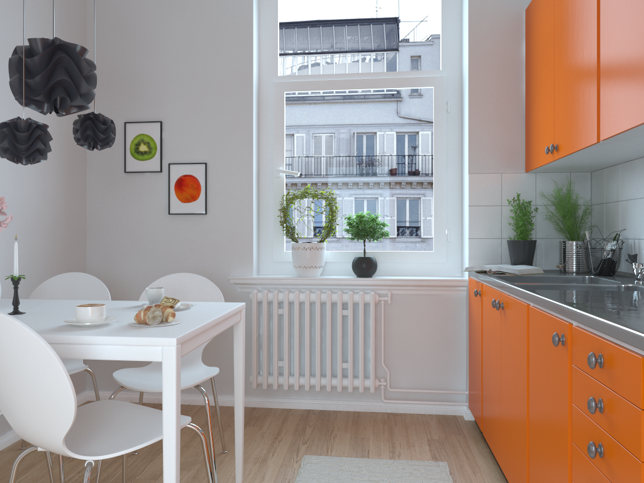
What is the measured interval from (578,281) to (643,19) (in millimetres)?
1315

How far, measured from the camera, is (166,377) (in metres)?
1.57

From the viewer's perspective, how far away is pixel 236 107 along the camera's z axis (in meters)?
3.47

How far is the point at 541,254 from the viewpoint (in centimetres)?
315

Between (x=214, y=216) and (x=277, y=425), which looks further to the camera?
(x=214, y=216)

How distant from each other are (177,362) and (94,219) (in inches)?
90.2

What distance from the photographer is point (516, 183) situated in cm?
317

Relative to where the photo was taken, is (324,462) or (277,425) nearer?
(324,462)

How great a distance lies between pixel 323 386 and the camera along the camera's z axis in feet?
10.9

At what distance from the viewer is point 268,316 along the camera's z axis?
11.1 ft

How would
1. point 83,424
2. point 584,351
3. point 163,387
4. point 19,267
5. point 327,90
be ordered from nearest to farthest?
1. point 584,351
2. point 163,387
3. point 83,424
4. point 19,267
5. point 327,90

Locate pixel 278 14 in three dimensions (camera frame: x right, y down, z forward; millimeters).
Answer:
(-176, -1441, 3631)

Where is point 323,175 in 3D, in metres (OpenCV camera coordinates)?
(0.12, -0.38, 3.57)

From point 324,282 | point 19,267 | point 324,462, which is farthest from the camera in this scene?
point 324,282

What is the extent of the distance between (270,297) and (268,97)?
130 centimetres

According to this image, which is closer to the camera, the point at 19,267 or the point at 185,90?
the point at 19,267

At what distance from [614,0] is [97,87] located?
2917mm

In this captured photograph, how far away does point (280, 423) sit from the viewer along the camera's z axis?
313 cm

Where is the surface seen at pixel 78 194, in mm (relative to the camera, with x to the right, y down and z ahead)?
(-1424, -259, 3495)

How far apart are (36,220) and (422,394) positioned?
2423mm

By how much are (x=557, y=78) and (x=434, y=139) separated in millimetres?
960

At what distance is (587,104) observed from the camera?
2228 millimetres

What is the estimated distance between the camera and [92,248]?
3.59 meters
